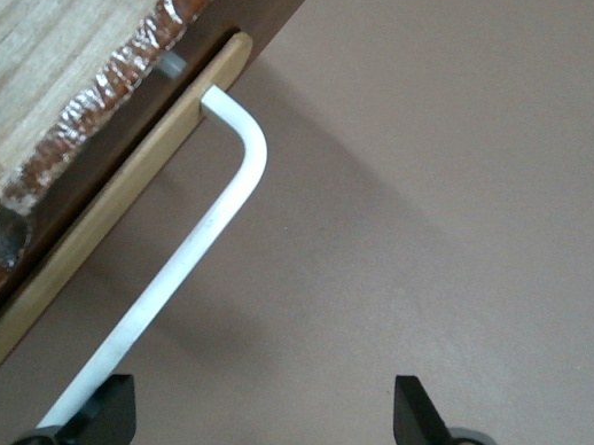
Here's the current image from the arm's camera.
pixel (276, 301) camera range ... 0.29 m
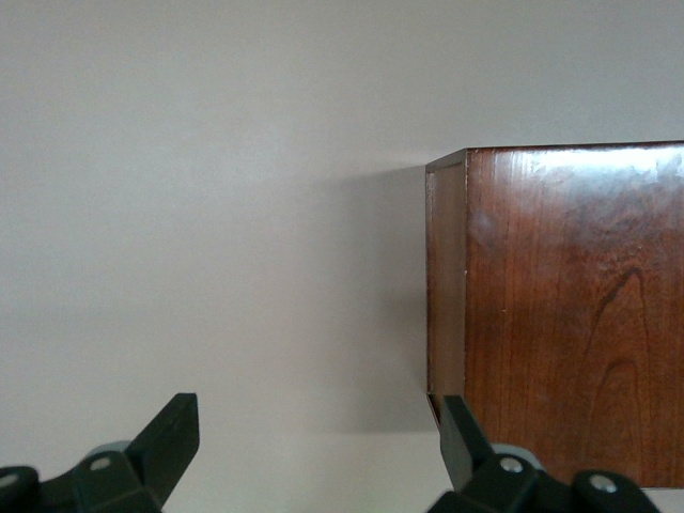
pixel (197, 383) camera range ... 0.64 m
